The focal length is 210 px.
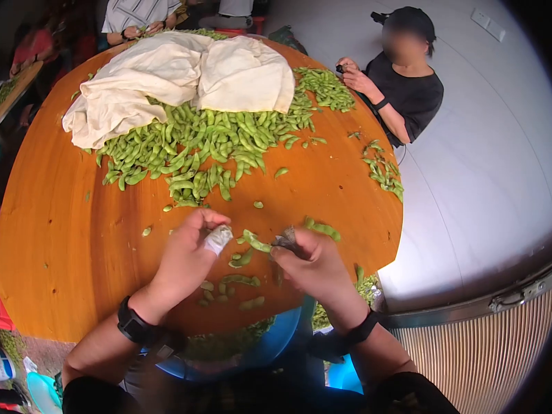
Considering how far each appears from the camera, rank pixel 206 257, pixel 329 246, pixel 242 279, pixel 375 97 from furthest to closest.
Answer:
pixel 375 97, pixel 242 279, pixel 329 246, pixel 206 257

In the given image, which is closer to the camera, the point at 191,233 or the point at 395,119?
the point at 191,233

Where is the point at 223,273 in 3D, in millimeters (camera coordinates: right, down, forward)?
(-77, 100, 302)

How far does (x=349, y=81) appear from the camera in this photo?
658 mm

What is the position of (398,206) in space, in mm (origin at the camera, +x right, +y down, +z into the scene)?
(311, -1, 471)

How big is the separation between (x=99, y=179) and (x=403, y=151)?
1.24m

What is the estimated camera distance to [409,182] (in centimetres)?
98.3

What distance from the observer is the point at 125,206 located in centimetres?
29.9

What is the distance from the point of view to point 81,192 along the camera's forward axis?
0.905 feet

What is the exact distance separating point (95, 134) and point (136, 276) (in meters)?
0.28

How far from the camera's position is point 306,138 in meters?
0.48

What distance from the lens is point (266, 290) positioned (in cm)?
30.6

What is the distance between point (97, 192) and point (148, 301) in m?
0.25

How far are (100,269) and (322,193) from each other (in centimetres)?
42.9

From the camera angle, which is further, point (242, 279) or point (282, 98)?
point (282, 98)

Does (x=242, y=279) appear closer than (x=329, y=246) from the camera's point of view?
No

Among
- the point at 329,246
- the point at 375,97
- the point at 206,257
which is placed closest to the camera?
the point at 206,257

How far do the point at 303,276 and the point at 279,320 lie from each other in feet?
1.02

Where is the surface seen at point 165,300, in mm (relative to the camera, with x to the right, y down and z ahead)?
(-122, 107, 198)

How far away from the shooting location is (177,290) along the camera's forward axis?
0.676ft

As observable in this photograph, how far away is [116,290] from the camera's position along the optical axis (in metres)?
0.23

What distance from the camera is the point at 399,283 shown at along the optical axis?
1.06 metres

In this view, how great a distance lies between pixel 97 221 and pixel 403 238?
1.31 metres
